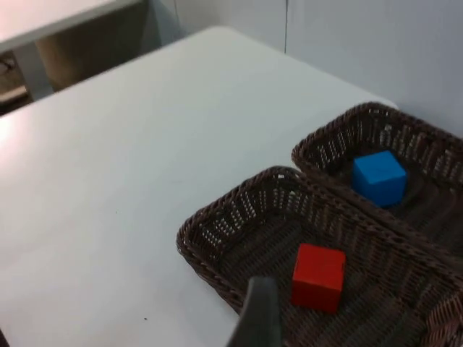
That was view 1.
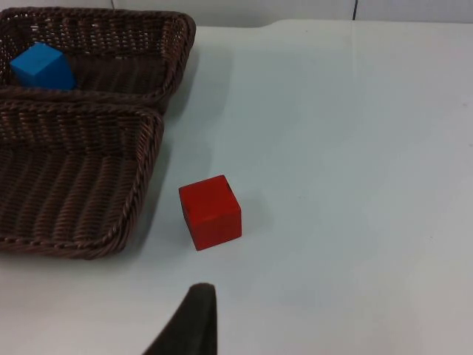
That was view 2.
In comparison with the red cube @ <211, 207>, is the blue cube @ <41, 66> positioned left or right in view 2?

left

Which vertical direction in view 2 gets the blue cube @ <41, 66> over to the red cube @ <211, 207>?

down

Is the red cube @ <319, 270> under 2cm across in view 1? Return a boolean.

false

